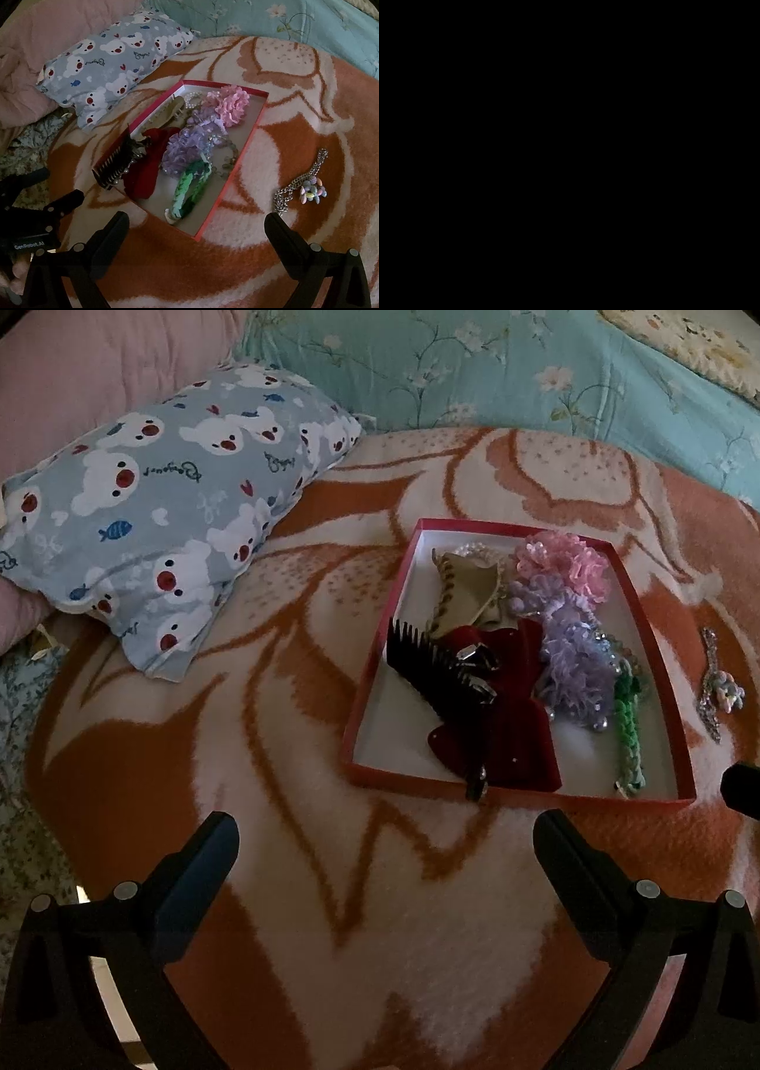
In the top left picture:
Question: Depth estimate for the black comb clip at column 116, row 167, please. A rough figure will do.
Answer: 22 centimetres

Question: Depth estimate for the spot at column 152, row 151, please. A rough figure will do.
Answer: 25 centimetres

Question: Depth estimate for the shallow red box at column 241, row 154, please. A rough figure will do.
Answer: 20 centimetres

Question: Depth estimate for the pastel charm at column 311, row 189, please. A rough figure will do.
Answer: 17 centimetres

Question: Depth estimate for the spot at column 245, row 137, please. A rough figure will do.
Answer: 24 centimetres

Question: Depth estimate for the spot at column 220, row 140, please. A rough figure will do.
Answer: 25 centimetres

